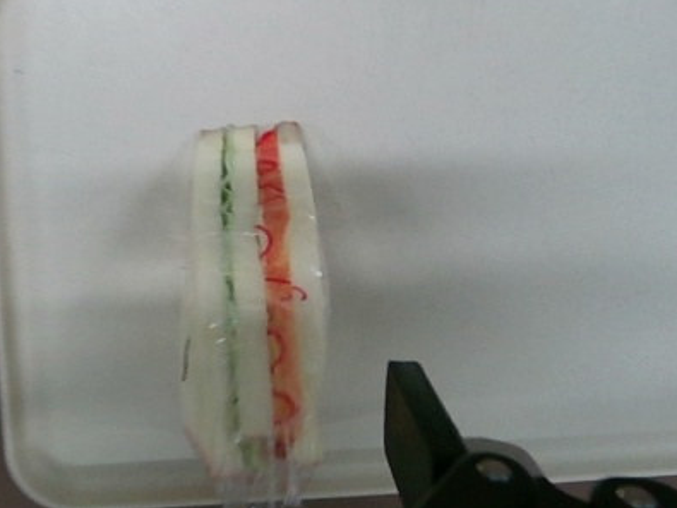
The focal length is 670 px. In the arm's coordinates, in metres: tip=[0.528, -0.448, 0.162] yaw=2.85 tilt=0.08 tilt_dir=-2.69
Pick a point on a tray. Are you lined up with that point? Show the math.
Tray: pixel (542, 126)
Where the gripper would land: (197, 267)
Gap right in the image ≈ 0.167 m
Gap up in the image ≈ 0.047 m
Image right, in the arm's axes = (cos(yaw), sin(yaw)) = (cos(2.85), sin(2.85)) = (-0.958, 0.287)
Image up, in the arm's axes = (-sin(yaw), cos(yaw)) = (-0.287, -0.958)
Move = gap right × image right + gap up × image up = 0.167 × (-0.958, 0.287) + 0.047 × (-0.287, -0.958) = (-0.173, 0.003) m
Target = tip + move = (0.528, -0.448) + (-0.173, 0.003) = (0.355, -0.445) m
Distance to move = √((-0.173)² + 0.003²) = 0.173 m
Lined up (within 0.02 m)? 0.173 ≥ 0.02, so no
